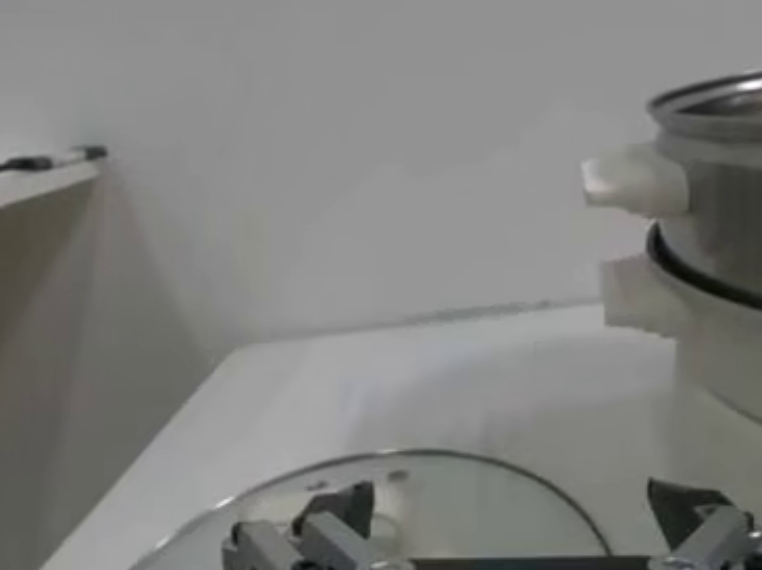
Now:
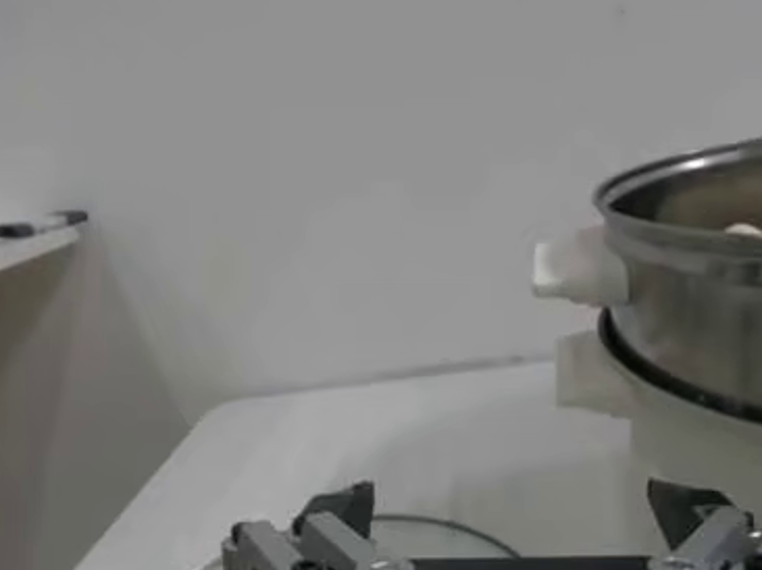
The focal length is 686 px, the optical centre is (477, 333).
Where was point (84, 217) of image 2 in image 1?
[103, 153]
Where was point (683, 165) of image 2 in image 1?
[740, 85]
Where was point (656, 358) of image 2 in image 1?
[715, 270]
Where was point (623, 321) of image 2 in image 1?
[676, 238]
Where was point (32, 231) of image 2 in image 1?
[50, 165]
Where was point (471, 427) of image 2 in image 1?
[499, 368]
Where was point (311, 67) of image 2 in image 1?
out of view
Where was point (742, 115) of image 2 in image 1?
out of view
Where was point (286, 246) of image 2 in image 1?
[309, 184]
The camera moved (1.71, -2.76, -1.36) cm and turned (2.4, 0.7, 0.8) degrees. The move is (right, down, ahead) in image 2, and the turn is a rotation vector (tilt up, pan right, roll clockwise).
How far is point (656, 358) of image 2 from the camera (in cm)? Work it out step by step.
Same point in image 1: (715, 270)
Lens distortion: small
With the camera's turn undone = (715, 270) rotated by (-2.4, -0.7, -0.8) degrees = (704, 296)
Shift in y = 296 - 358 = -62 px
Pixels from centre = 296 - 333 = -37 px
Depth = (focal length * move down - pixels from centre * move ahead) / shift = (686 * (-2.76) - (-37) * (-1.36)) / (-62) = (-1893.36 - 50.32) / (-62) = -1943.68 / (-62) = 31.3 cm
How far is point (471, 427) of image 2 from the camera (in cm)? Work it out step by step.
Same point in image 1: (499, 368)
Lens distortion: small
With the camera's turn undone = (499, 368) rotated by (-2.4, -0.7, -0.8) degrees = (491, 397)
Shift in y = 397 - 427 = -30 px
Pixels from centre = 397 - 333 = 64 px
Depth = (focal length * move down - pixels from centre * move ahead) / shift = (686 * (-2.76) - 64 * (-1.36)) / (-30) = (-1893.36 - (-87.04)) / (-30) = -1806.32 / (-30) = 60.2 cm
